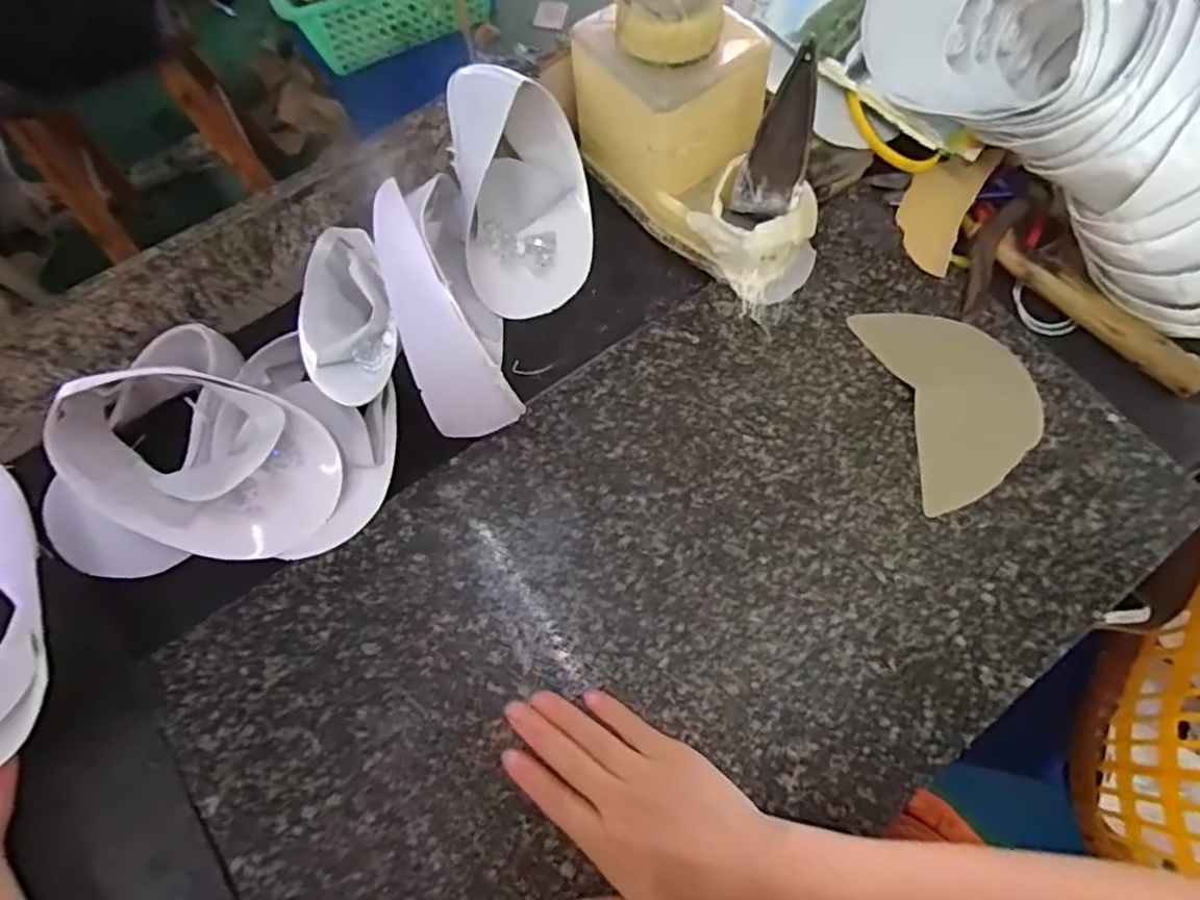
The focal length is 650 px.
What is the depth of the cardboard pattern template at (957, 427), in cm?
47.8
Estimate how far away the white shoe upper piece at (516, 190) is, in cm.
51.8
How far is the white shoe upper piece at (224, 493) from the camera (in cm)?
43.6
